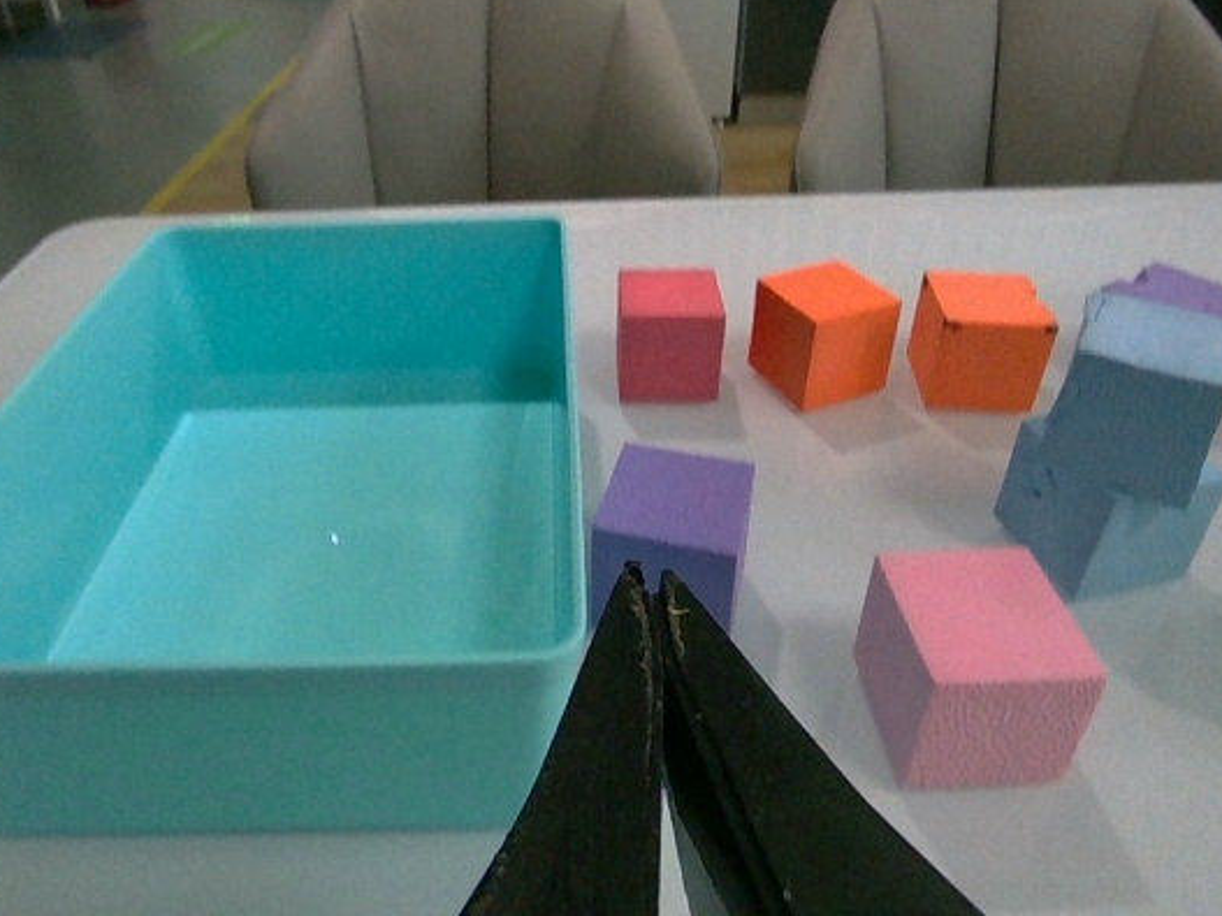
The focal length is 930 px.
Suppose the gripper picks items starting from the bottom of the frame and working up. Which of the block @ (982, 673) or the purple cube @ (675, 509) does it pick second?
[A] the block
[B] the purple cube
[B]
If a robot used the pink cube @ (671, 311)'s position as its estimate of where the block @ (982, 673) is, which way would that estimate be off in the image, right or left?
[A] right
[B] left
[B]
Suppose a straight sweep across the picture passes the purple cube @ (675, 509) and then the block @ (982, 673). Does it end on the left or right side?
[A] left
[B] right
[B]
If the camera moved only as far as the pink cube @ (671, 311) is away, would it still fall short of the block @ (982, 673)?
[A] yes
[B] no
[B]
